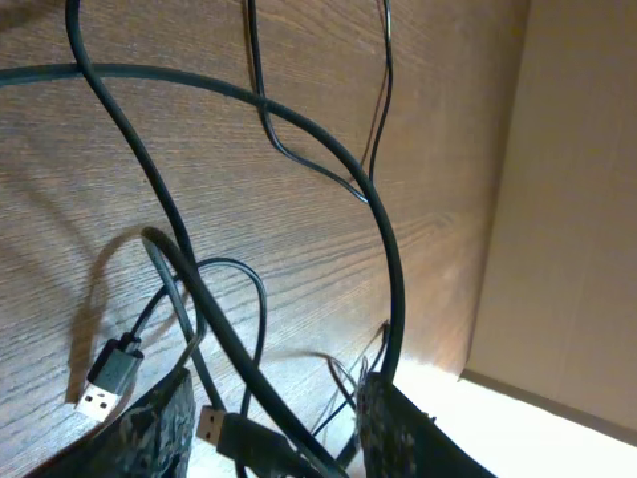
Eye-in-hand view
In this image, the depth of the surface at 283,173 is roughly 25 centimeters.
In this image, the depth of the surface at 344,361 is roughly 38 centimeters.
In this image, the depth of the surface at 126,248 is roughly 17 centimeters.
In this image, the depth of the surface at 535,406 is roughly 92 centimeters.
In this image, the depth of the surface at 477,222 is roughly 76 centimeters.
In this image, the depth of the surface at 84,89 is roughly 14 centimeters.
